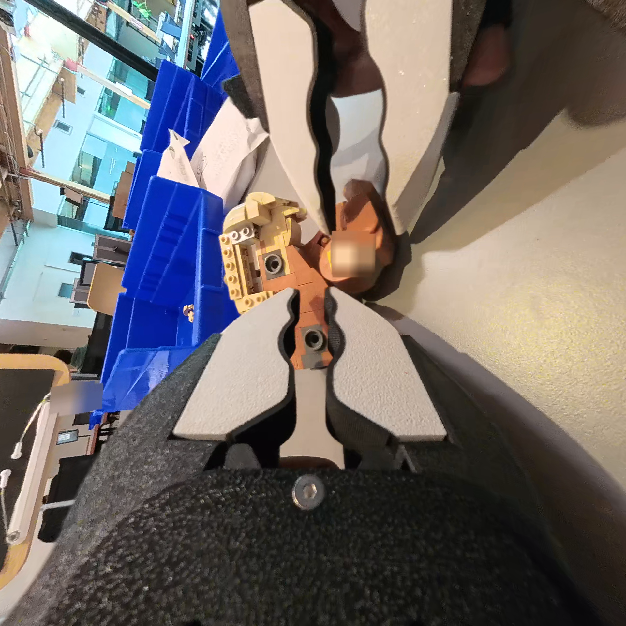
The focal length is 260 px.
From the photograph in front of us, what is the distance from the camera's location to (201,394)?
7.2 centimetres

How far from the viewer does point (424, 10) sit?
8.1 centimetres

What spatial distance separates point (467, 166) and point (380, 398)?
119mm

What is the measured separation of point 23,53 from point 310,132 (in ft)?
25.066

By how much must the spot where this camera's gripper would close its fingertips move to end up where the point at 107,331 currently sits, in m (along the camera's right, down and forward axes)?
(-1.693, 0.163, 2.022)

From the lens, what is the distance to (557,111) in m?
0.100

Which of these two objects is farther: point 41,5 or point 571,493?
point 41,5

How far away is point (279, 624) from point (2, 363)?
2.155ft

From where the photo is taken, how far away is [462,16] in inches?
3.08

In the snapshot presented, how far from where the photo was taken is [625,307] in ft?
0.258

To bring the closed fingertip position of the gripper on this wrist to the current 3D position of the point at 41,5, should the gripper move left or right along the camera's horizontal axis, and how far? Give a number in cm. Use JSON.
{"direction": "left", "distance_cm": 88.0}

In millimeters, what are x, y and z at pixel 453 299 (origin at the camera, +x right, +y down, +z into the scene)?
(63, -6, 118)

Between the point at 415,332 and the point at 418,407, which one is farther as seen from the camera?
the point at 415,332

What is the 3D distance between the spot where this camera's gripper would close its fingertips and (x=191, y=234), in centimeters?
29.8

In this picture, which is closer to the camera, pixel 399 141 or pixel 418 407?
pixel 418 407

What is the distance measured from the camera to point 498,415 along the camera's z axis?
9.7 cm

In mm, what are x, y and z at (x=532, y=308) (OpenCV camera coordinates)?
(80, -1, 95)

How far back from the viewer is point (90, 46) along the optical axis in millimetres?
4761

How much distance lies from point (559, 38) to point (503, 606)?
0.178m

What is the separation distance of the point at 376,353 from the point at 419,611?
0.057 m

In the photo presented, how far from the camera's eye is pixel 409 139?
0.101m

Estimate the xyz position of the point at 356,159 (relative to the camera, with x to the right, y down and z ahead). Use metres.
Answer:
(0.031, -0.108, 0.185)

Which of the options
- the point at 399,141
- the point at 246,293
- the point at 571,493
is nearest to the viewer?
the point at 571,493

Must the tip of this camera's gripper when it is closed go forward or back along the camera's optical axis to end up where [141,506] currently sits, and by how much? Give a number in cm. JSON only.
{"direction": "back", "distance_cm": 9.6}

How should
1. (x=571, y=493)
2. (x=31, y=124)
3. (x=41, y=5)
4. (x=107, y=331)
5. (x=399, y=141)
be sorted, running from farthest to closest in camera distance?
(x=31, y=124), (x=107, y=331), (x=41, y=5), (x=399, y=141), (x=571, y=493)

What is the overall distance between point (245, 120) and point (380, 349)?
1.146ft

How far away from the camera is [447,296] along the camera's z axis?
0.120 metres
